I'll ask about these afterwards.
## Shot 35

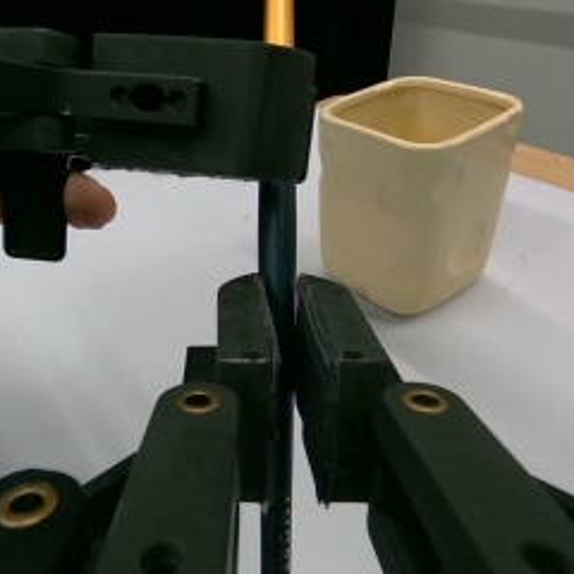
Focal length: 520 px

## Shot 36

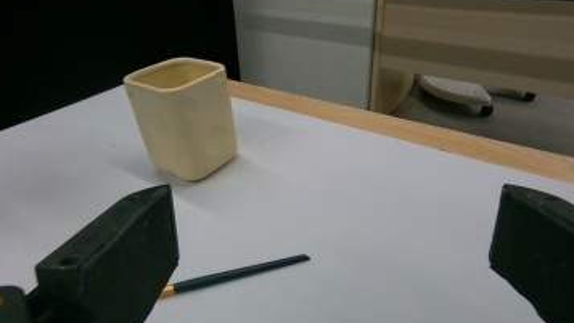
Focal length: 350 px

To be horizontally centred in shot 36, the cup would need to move right.
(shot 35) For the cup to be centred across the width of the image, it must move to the left.
